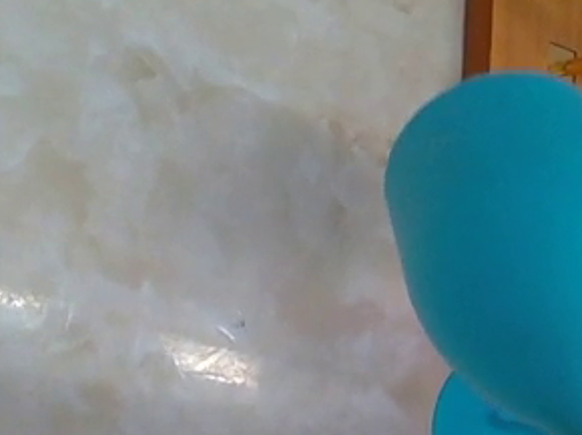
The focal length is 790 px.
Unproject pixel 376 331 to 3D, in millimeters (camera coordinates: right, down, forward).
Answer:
(42, 56, 379)

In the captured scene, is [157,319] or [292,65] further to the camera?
[292,65]

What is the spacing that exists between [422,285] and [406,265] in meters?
0.013

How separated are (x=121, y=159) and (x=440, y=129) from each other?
133 mm

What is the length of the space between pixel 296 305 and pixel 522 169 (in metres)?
0.163

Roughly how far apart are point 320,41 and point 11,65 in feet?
0.450

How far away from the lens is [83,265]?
30.2 cm

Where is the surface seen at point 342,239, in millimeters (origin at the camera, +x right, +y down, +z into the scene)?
(25, 11, 370)

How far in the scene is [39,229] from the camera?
29.4 cm

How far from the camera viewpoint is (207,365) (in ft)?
1.075

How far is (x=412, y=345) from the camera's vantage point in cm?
39.2

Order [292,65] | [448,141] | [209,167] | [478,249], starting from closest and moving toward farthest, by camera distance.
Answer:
[478,249] → [448,141] → [209,167] → [292,65]

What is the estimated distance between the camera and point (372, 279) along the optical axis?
0.379 m

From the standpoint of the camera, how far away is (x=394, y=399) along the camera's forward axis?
384 mm

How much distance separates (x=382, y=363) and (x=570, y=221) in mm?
198

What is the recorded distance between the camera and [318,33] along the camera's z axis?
1.204ft

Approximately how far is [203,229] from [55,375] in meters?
0.081

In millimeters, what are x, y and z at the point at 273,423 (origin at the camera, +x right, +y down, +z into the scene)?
(-7, 91, 344)

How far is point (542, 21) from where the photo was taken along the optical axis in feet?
1.398

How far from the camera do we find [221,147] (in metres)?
0.336

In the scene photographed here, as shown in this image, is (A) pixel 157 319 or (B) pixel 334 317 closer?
(A) pixel 157 319

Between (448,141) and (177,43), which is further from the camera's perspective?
(177,43)

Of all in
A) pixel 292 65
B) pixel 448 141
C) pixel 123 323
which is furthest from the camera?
pixel 292 65
